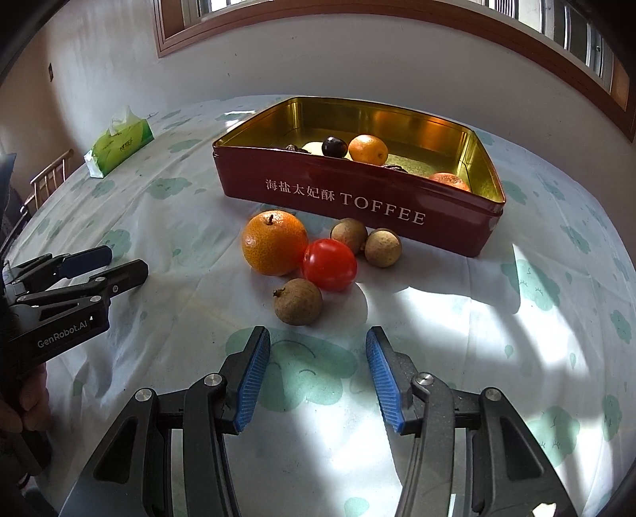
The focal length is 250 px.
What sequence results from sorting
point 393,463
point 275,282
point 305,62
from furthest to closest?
point 305,62 > point 275,282 > point 393,463

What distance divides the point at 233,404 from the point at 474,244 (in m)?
0.174

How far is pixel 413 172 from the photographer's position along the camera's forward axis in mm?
229

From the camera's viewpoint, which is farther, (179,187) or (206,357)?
(179,187)

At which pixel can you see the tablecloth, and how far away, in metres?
(496, 338), 0.119 metres

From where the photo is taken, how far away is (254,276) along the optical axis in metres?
0.154

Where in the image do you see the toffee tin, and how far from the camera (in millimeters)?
(357,198), 163 millimeters

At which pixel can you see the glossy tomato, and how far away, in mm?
[329, 264], 129 mm

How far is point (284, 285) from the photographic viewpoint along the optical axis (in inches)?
4.94

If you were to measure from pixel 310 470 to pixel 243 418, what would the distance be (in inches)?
2.05

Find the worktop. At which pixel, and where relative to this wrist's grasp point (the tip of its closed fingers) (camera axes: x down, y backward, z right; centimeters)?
[496,358], offset (1.7, 1.7, 10.8)

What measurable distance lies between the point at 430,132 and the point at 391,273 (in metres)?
0.215

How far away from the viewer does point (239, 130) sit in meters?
0.204

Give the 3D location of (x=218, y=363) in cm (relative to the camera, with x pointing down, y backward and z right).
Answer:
(5.1, -12.0, -5.4)

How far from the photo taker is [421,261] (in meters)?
0.158

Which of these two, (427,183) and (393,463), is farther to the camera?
(427,183)

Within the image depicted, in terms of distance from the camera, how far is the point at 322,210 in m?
0.183

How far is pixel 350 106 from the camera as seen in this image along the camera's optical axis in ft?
0.851

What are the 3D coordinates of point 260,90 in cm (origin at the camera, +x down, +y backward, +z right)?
(-52.4, -55.9, -16.4)

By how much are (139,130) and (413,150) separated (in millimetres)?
476

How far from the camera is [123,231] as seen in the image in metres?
0.192

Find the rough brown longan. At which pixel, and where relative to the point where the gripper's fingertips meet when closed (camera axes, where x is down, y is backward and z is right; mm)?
(297,302), offset (-21, 11, -11)
